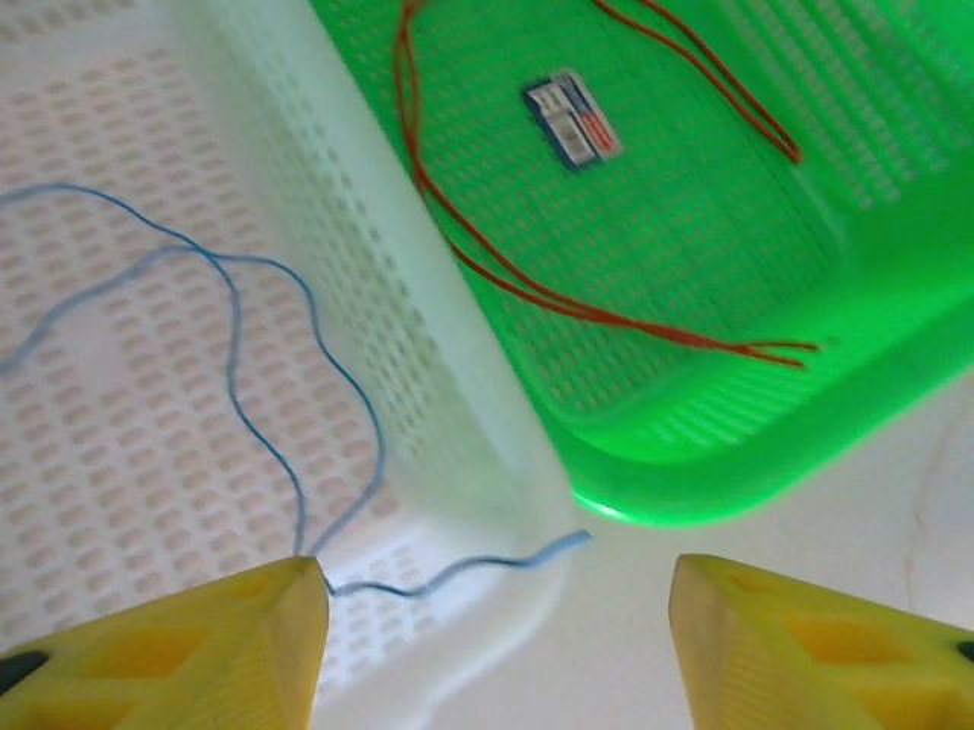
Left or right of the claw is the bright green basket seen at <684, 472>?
right
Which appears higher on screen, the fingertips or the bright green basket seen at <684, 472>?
The bright green basket seen at <684, 472>
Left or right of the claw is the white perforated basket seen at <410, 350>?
left
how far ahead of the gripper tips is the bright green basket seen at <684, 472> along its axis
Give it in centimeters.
8.5
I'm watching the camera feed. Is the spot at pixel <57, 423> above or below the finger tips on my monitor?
Above
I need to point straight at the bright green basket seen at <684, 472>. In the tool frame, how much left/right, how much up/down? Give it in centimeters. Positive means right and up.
5.9, -4.0
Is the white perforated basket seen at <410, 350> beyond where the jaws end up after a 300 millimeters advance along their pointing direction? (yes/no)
No
